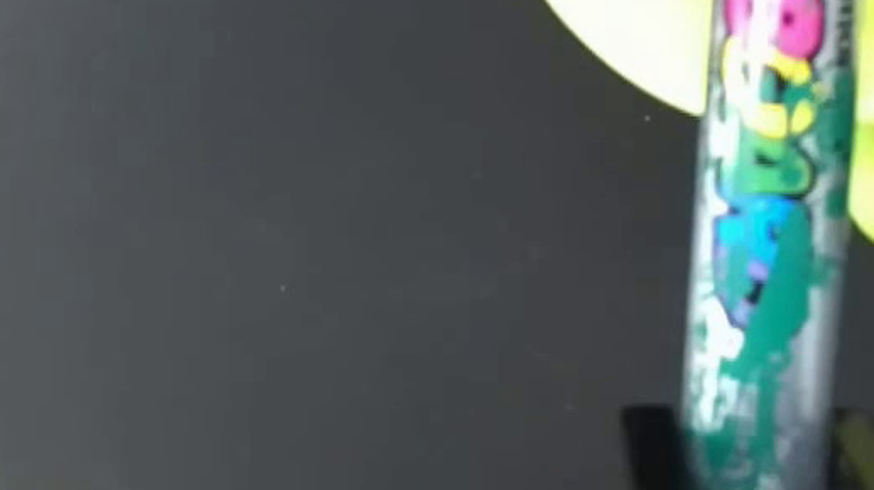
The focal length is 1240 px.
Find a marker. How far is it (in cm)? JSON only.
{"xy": [770, 174], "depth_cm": 15.1}
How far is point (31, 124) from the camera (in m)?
0.49
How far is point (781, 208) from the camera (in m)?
0.15
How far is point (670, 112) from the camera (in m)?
0.30
